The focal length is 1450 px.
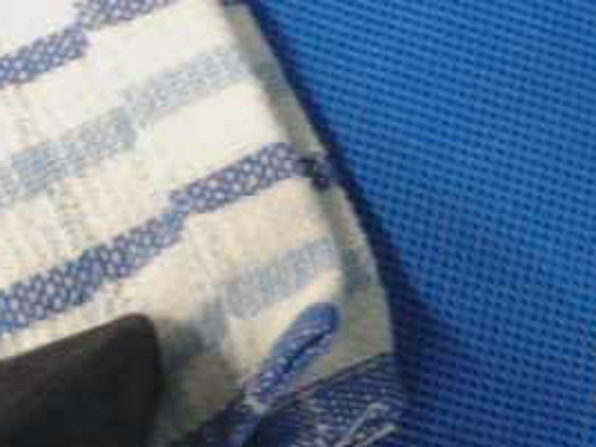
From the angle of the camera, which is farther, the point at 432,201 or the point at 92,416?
the point at 432,201

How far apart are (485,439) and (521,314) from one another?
0.053 feet

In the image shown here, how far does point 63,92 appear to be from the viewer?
182 millimetres

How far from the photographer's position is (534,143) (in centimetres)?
18.2

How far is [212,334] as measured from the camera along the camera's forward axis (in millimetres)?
171

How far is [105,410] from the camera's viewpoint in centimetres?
15.2

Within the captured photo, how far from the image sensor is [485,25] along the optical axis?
0.187 meters

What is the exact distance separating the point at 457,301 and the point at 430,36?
1.40 inches

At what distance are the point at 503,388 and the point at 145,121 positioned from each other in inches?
2.15

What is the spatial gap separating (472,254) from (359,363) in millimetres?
21

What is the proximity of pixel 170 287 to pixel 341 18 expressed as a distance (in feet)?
0.139

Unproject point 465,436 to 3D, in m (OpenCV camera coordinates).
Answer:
(0.020, 0.025, 0.171)

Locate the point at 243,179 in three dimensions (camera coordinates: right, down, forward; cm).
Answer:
(-0.7, -0.5, 17.7)

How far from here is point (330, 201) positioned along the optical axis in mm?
178

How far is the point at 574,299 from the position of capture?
0.176 metres

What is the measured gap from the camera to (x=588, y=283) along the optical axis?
177 millimetres

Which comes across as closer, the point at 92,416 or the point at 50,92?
the point at 92,416

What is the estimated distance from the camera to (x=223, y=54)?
0.182m

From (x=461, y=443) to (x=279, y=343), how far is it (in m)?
0.025

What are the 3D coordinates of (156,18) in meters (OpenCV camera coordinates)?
(-0.018, -0.026, 0.184)

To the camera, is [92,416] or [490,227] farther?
[490,227]
